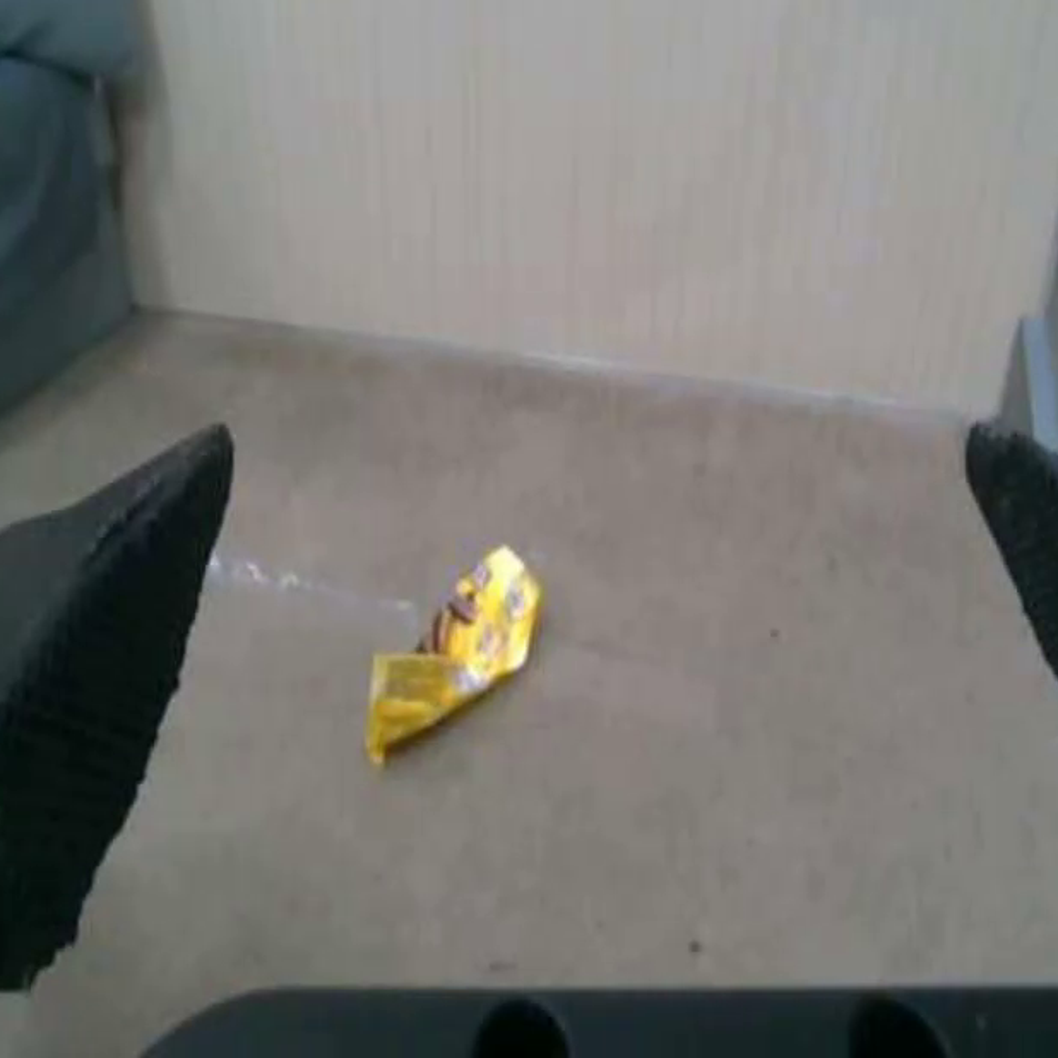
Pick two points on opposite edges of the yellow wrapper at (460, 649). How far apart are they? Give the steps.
Real size ≈ 19.1 cm
Edges: (366, 732), (537, 582)
Apparent size = √((537 − 366)² + (732 − 582)²) = 227 px
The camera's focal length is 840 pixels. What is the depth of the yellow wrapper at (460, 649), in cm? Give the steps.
Distance = focal length × real size ÷ apparent size = 840 × 19.1 ÷ 227 = 70.7 cm
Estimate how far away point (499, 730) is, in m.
0.666
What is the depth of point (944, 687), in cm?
69.7
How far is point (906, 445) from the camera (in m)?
0.988
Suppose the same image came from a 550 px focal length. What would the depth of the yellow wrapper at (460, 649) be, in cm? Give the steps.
Distance = focal length × real size ÷ apparent size = 550 × 19.1 ÷ 227 = 46.3 cm
